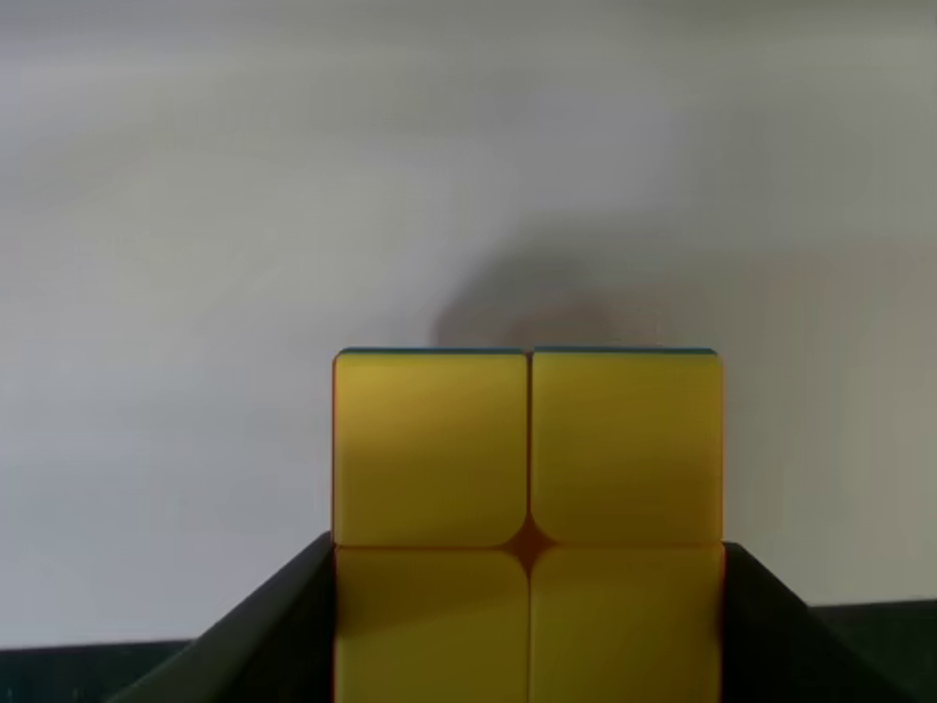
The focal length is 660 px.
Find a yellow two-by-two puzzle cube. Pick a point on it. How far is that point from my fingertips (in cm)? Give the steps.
Where the fingertips would meet: at (533, 550), depth ≈ 9.9 cm
Yellow two-by-two puzzle cube: at (505, 445), depth ≈ 8.3 cm
Forward = object depth - fingertip depth = 8.3 - 9.9 = -1.6 cm
Right of the fingertips ≈ -0.4 cm
Down from the fingertips ≈ -1.8 cm
Straight-line distance = √(forward² + right² + down²) = √((-1.6)² + (-0.4)² + (-1.8)²) = 2.4 cm
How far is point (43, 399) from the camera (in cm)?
14.6
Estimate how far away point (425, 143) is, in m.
0.160
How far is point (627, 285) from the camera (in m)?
0.155
